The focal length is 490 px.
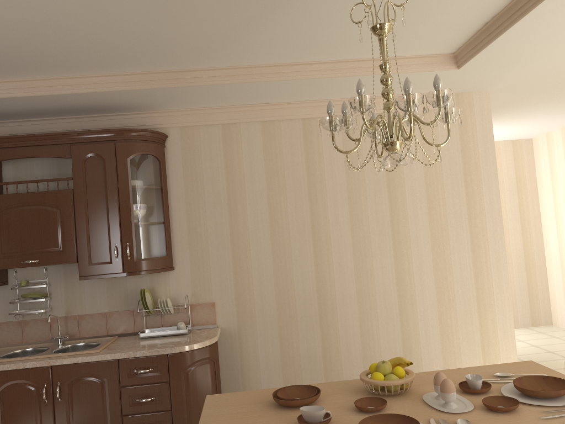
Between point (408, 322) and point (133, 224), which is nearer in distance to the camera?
point (133, 224)

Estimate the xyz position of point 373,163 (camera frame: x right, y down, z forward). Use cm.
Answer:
(71, -38, 384)

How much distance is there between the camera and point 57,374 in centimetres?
302

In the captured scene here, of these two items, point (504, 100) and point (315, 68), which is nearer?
point (315, 68)

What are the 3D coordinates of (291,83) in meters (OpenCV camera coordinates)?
(0.06, -0.87, 3.31)

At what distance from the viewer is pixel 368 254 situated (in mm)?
3797

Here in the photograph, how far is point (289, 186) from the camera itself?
3785 millimetres

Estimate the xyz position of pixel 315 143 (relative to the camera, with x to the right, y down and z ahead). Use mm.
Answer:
(256, -531, 3816)

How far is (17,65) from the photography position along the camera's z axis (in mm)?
2875

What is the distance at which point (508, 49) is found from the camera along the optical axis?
3020 millimetres

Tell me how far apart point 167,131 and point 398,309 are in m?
2.24

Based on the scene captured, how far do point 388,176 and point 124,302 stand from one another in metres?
2.23

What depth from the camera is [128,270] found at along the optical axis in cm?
337

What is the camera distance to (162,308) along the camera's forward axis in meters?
3.47

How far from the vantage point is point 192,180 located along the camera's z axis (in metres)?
3.74

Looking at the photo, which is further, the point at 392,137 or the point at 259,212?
the point at 259,212

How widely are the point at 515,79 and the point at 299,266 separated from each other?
7.06ft

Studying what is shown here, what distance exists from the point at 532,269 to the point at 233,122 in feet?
15.8

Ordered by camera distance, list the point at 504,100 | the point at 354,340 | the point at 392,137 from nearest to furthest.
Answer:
the point at 392,137 → the point at 354,340 → the point at 504,100

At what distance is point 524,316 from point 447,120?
18.0ft

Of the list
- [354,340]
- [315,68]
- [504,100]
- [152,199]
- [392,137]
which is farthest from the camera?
[504,100]

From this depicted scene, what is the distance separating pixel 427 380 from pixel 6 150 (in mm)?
3043

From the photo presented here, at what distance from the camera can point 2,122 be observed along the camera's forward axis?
11.9 ft
